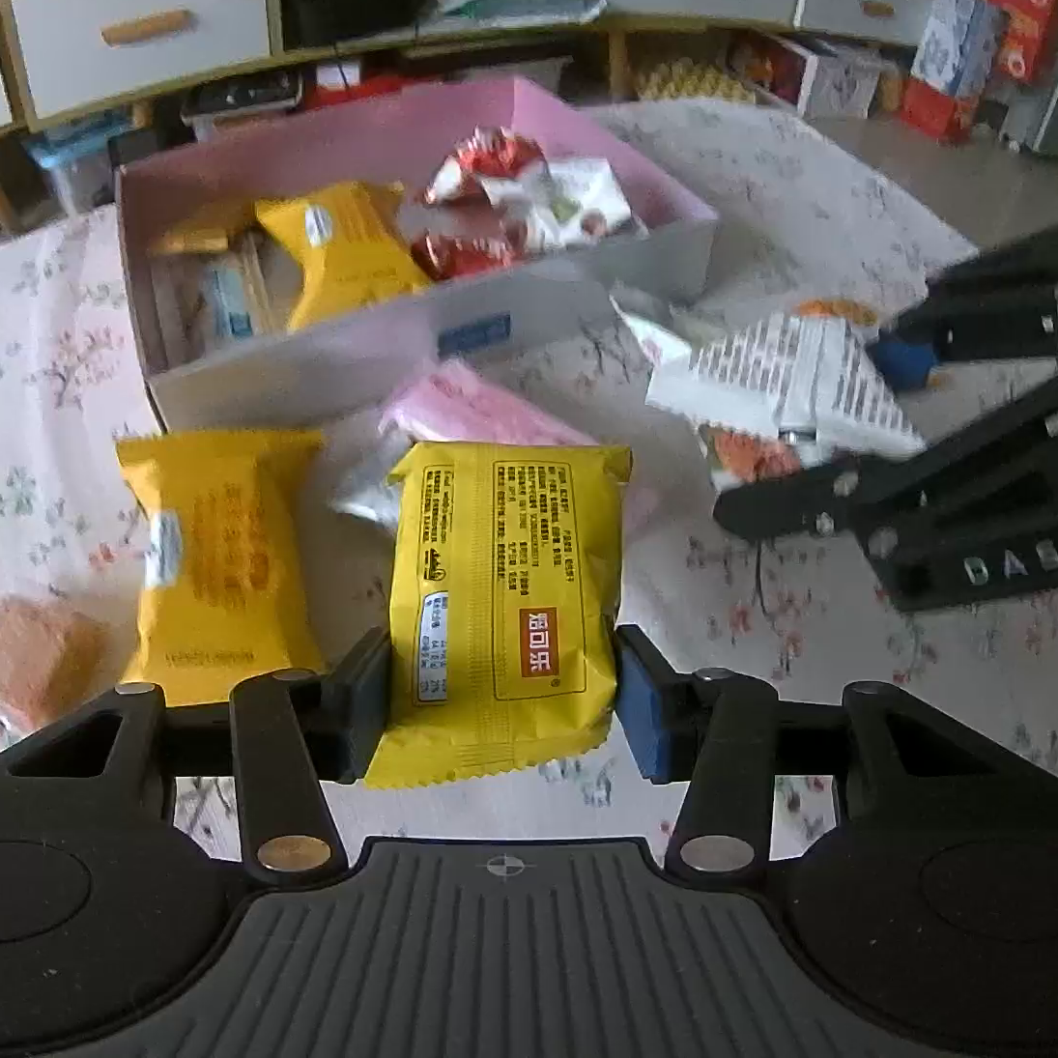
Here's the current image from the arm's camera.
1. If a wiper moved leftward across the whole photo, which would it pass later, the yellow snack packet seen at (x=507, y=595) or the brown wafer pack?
the brown wafer pack
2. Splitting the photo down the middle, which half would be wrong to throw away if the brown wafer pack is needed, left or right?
left
